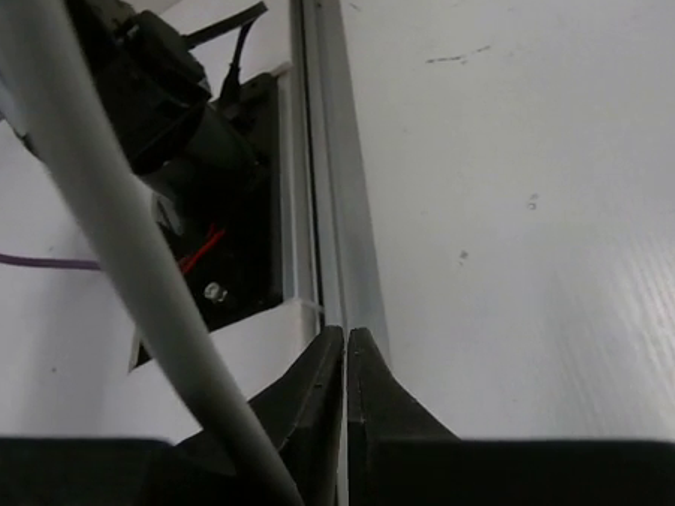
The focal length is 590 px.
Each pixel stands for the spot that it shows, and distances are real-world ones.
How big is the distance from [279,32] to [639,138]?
0.296 meters

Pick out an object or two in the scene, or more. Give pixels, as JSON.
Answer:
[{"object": "cable", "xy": [101, 166]}]

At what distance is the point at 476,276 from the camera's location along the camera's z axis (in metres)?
0.266

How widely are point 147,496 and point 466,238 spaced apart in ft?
0.847

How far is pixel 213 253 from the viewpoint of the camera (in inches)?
14.24

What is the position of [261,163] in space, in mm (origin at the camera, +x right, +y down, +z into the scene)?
(-48, -56, 378)

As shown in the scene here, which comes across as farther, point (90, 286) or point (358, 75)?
point (90, 286)

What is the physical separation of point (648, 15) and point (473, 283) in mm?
165

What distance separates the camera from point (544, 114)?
0.956 feet

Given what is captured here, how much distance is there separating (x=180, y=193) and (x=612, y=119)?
23.7cm

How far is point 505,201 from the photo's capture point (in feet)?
0.911

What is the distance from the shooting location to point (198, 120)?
0.327 m

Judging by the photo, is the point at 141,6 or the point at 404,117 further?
the point at 141,6

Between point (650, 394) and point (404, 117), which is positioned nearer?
point (650, 394)

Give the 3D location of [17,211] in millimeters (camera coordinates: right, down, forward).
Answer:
(-298, -38, 561)

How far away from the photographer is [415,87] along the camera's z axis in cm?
35.4

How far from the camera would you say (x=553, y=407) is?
0.218m

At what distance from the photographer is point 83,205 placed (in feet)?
0.172
